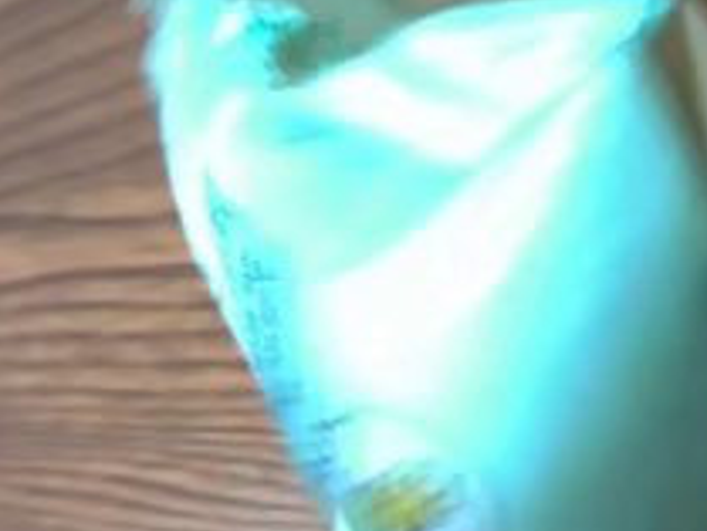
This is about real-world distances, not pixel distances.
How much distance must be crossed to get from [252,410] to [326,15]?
0.083 meters

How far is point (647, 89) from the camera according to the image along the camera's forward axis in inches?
4.43

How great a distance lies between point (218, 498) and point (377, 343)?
10.7cm

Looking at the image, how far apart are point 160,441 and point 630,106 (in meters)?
0.132

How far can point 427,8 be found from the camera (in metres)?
0.137

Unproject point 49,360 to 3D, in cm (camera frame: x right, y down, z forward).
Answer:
(-5.4, 1.8, 22.7)

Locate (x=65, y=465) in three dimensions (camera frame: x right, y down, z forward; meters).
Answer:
(-0.054, 0.039, 0.238)

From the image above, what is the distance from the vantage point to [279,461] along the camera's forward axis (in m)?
0.201

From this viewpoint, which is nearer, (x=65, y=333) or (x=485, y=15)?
(x=485, y=15)

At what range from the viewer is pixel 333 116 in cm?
12.8

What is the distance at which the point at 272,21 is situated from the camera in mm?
141

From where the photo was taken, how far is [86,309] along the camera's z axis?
0.700 feet

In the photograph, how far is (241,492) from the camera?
21.0 cm

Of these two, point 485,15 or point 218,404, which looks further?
point 218,404

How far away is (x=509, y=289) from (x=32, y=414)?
0.148 metres

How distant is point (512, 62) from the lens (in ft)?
0.391

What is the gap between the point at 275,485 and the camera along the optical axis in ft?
0.670

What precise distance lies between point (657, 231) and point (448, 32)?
3.5 centimetres

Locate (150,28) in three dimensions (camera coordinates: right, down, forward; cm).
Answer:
(-2.9, -3.5, 17.5)
